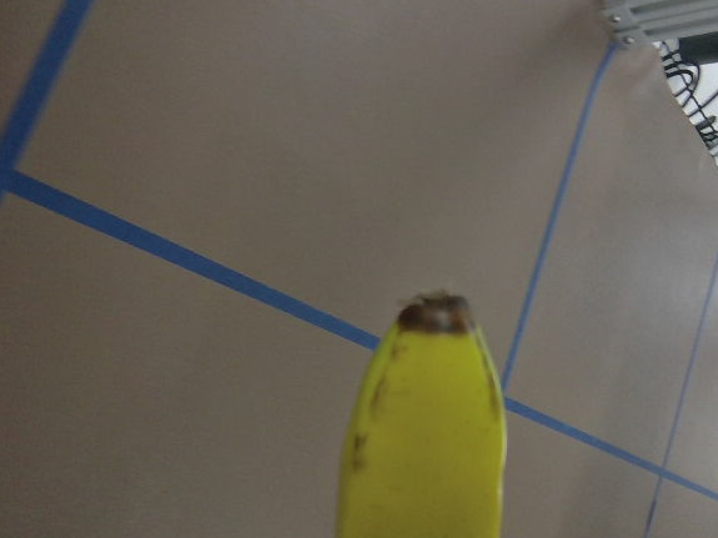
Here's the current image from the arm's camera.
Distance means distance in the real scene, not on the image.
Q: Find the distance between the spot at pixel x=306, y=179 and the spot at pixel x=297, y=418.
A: 144 millimetres
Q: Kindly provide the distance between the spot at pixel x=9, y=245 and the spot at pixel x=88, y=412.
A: 86 millimetres
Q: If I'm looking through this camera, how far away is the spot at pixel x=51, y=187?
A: 259 millimetres
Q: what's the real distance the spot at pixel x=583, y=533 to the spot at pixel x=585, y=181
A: 347 millimetres
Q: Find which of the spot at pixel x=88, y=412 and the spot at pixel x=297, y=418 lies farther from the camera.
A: the spot at pixel x=297, y=418
